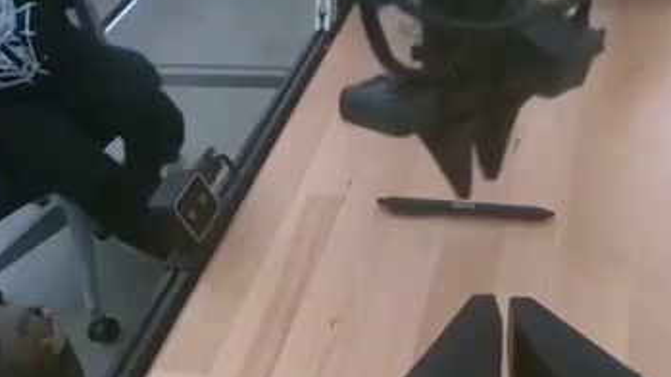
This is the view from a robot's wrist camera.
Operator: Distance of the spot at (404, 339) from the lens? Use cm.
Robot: I'd estimate 42.1 centimetres.
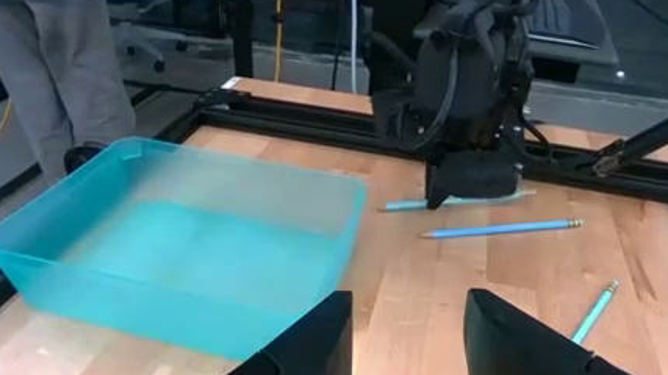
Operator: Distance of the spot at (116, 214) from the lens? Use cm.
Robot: I'd estimate 52.0 centimetres.
